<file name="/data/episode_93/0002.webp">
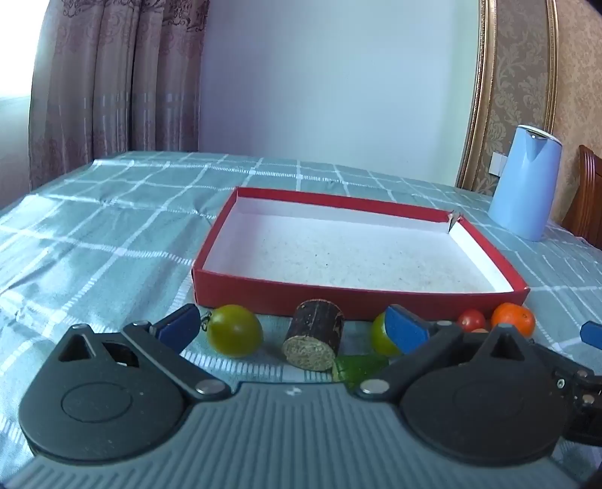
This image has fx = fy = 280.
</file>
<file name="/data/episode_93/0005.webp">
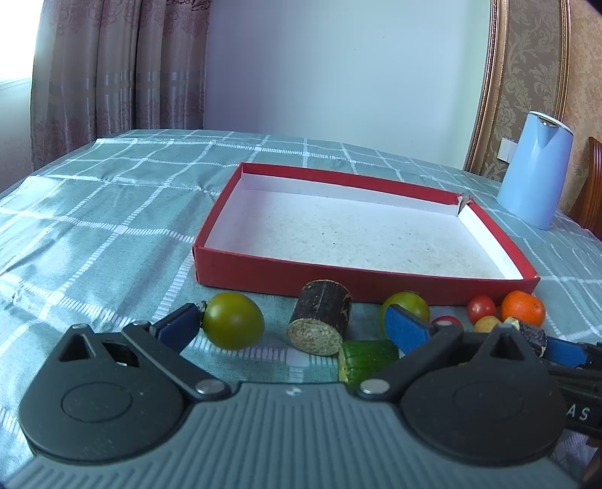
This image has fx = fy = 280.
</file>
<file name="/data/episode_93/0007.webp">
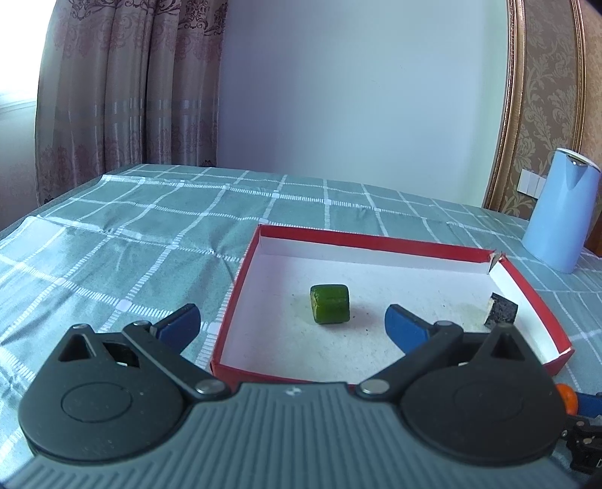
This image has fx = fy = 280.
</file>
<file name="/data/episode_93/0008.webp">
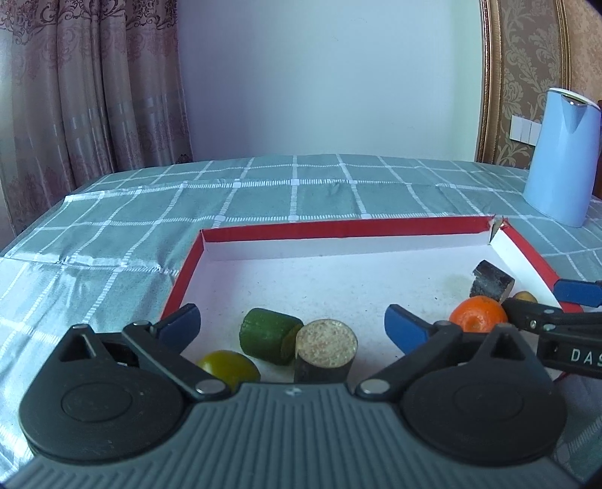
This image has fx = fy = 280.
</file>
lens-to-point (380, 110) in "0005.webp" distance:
103 centimeters.
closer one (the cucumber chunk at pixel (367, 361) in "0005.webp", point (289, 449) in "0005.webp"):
Point (289, 449) in "0005.webp".
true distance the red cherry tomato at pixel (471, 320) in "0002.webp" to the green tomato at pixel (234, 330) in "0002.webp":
18 centimeters.
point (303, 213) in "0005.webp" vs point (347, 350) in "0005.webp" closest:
Point (347, 350) in "0005.webp".
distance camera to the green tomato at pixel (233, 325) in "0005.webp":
14 centimeters.
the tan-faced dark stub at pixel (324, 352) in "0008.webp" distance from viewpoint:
14 centimeters.
